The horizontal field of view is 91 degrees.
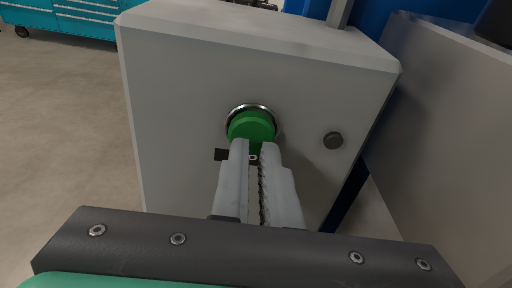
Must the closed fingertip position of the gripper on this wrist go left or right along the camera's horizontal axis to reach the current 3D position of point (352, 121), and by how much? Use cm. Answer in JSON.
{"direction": "right", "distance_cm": 7.0}

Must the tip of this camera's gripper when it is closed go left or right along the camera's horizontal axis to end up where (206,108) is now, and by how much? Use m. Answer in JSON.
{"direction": "left", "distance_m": 0.032}

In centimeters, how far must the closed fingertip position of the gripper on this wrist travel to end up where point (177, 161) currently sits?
7.3

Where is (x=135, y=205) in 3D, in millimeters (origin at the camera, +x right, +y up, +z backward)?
(-793, -405, -1669)

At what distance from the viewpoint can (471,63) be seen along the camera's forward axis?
0.451 feet

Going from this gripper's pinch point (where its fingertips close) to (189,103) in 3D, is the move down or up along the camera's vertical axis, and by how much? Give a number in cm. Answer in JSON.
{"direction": "up", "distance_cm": 3.3}

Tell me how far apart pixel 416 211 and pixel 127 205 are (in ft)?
5.925

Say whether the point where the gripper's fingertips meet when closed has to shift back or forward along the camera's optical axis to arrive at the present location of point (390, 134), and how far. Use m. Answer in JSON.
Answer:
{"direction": "forward", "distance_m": 0.036}

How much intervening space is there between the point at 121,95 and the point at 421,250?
10.121ft

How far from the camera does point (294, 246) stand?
0.238ft

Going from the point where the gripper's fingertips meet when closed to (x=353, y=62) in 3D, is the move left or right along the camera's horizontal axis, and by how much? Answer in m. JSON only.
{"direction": "right", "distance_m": 0.061}

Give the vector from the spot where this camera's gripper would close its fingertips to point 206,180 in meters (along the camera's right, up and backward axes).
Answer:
(-0.040, -0.025, -0.051)

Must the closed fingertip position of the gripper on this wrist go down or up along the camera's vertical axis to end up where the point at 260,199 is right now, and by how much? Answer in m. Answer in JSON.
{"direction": "down", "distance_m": 0.023}

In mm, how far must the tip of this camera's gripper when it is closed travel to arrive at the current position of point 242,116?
25

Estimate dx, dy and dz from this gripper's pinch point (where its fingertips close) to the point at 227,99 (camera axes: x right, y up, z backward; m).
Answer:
(-0.017, 0.036, -0.005)

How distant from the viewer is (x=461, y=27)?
7.40 inches

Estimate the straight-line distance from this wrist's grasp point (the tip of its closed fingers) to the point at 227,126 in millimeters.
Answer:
29

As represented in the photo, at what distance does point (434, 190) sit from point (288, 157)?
0.313 feet

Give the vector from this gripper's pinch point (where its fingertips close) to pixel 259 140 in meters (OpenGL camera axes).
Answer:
(0.004, 0.008, -0.006)

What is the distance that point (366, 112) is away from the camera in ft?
0.571
